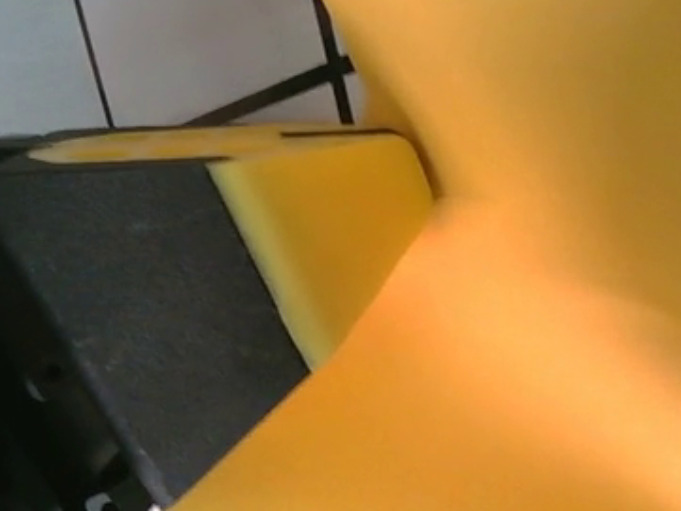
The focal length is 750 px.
Input: Say the depth of the paper @ (623, 108). Answer in a sentence.
Output: Measured from the camera, the paper @ (623, 108) is 10 cm away.
Input: Is the spot at pixel (202, 100) more than 40 cm from where the picture was taken? Return a boolean.
Output: false
Input: Find the distance between the spot at pixel (99, 385) and the camera. Answer in a sentence.
Output: In this image, the depth of the spot at pixel (99, 385) is roughly 11 cm.
Input: Relative to the camera, is the spot at pixel (444, 112) farther off than the spot at pixel (380, 347)? Return a boolean.
Output: false
Input: Distance of the spot at pixel (668, 504) from the lens? Answer in a sentence.
Output: The distance between the lens and the spot at pixel (668, 504) is 11 cm.
Input: If I'm looking through this camera, how far away is the spot at pixel (600, 353)? Answer in a sentence.
Output: The picture puts the spot at pixel (600, 353) at a depth of 12 cm.
